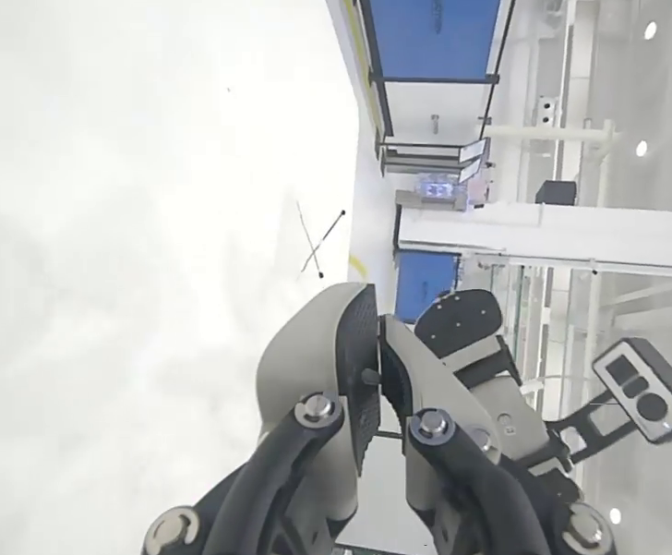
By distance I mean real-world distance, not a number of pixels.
Tell me how far it is between the spot at (123, 390) and the spot at (455, 2). Answer in a sentence.
=> The distance is about 293.9 cm.
If I'm looking through this camera, how far away is the spot at (361, 326)? Tell me briefly.
=> Estimated at 11.6 cm.
Distance of the spot at (279, 191) from the lens? Tell me briefly.
=> Maybe 44.2 cm.
Where along the depth axis is the spot at (559, 51), counting from the camera? Answer in a sentence.
=> The camera is 378.7 cm from the spot at (559, 51).
